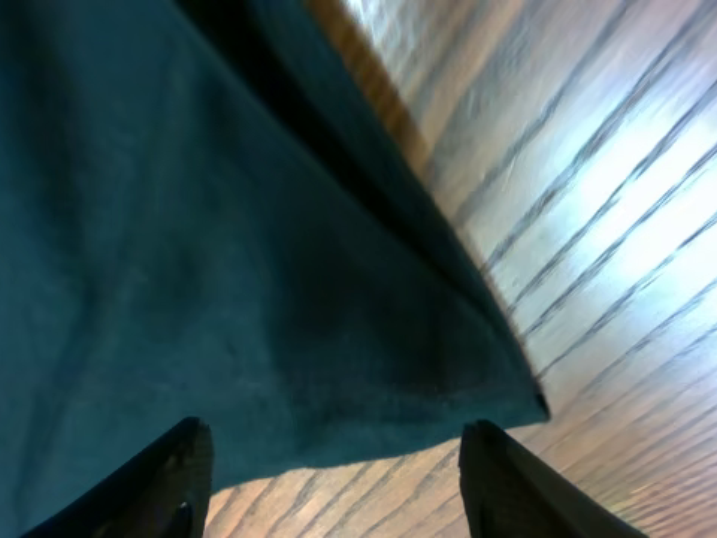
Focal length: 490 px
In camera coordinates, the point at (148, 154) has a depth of 9.8cm.
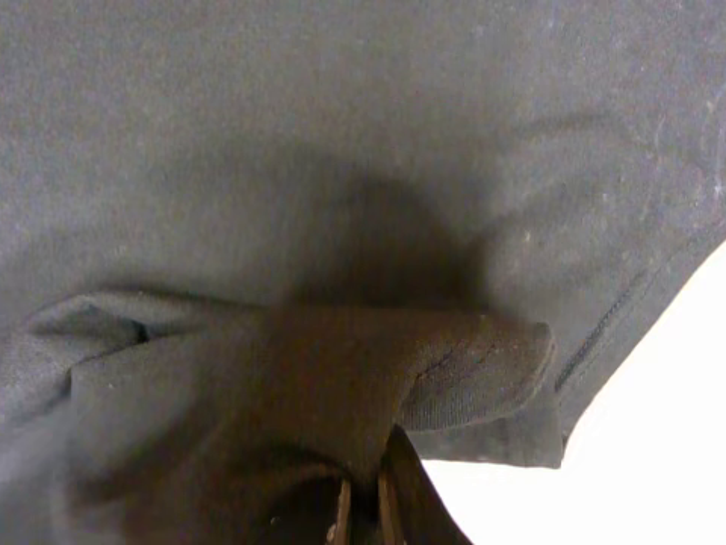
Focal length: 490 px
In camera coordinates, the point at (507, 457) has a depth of 20.6cm.
